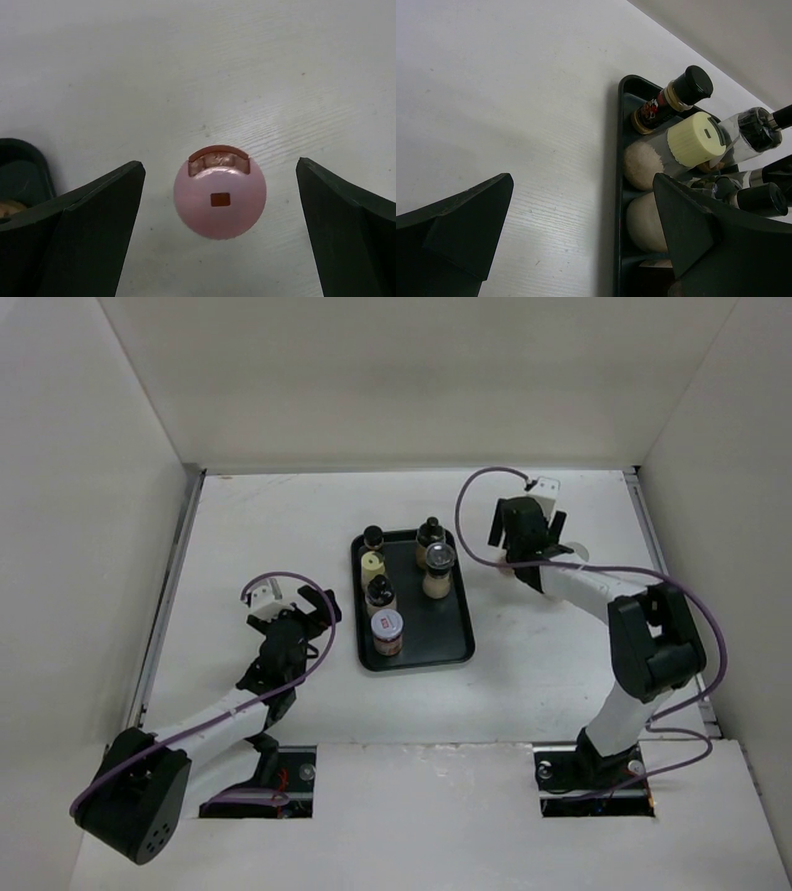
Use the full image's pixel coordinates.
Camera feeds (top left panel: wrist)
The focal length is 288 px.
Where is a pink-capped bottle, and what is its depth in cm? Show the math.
Location: (219, 199)
Endpoints: (219, 144), (219, 239)
Span in pixels = 239 - 144 = 95 px
True span ≈ 4.6 cm
Depth = focal length * true span / span in pixels = 288 * 4.6 / 95 = 13.9 cm
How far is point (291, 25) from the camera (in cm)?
27.9
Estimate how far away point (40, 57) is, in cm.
26.9
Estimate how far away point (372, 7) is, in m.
0.284
